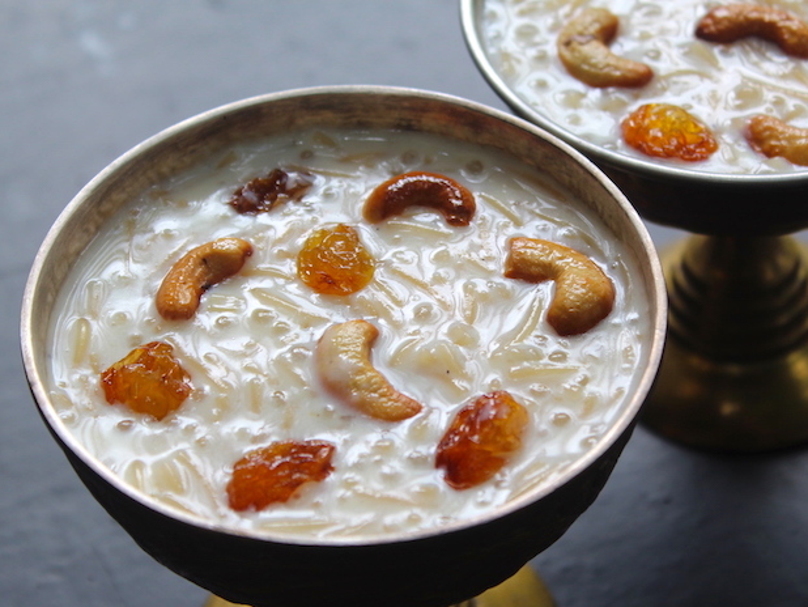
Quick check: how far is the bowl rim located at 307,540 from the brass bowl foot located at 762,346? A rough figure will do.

around 19 centimeters

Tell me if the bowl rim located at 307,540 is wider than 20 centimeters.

nope

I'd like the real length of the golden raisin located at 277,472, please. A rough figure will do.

around 2 centimeters

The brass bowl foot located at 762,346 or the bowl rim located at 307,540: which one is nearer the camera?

the bowl rim

